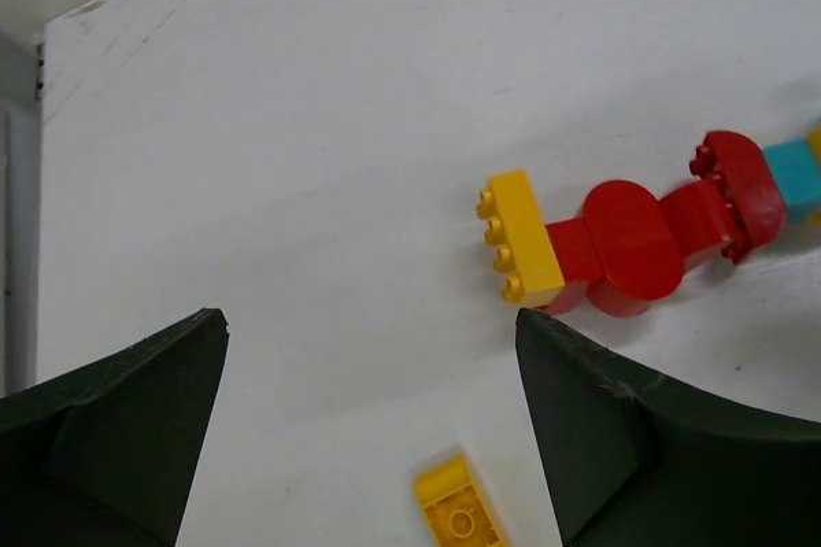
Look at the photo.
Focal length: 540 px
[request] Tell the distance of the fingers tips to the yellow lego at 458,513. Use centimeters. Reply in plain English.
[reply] Straight-line range from the fingertips to the yellow lego at 458,513: 17.4 cm.
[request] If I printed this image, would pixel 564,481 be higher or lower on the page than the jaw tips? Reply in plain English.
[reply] In the image, pixel 564,481 appears lower than the jaw tips.
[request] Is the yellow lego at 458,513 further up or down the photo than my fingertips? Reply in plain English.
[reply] In the photo, the yellow lego at 458,513 appears further down.
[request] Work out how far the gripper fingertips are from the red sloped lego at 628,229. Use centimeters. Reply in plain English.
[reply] The red sloped lego at 628,229 is located 16.3 cm from the end effector's fingertips.
